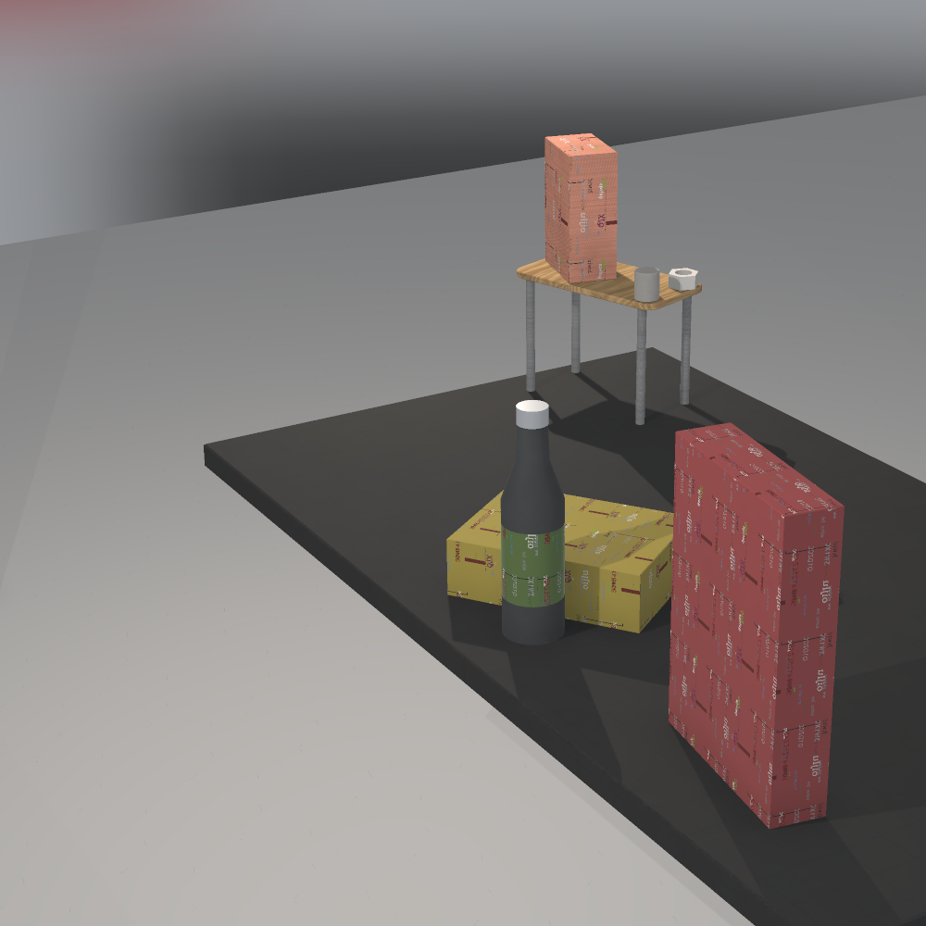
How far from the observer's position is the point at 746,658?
1.643 metres

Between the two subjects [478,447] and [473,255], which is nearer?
[478,447]

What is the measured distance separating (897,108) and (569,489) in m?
5.709

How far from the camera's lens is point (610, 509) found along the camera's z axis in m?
2.083

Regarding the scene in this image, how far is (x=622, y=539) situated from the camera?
2.017 metres

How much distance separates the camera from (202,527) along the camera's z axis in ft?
14.037

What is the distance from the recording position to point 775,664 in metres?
1.596

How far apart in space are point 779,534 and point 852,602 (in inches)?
19.37

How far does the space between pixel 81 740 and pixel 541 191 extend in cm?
356.2

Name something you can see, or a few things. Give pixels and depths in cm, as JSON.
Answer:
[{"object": "box", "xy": [596, 561], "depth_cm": 197.2}]

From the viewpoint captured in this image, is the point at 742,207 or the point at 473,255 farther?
the point at 742,207

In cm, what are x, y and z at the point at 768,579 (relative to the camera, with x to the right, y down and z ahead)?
(23.5, 8.9, 158.6)

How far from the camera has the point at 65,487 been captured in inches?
176.53

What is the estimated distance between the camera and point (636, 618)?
196.1 cm

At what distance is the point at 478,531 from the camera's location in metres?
2.041

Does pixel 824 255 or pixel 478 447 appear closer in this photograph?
pixel 478 447

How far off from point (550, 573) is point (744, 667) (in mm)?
316

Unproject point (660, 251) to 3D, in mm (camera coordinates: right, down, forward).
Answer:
(578, -618, 6024)
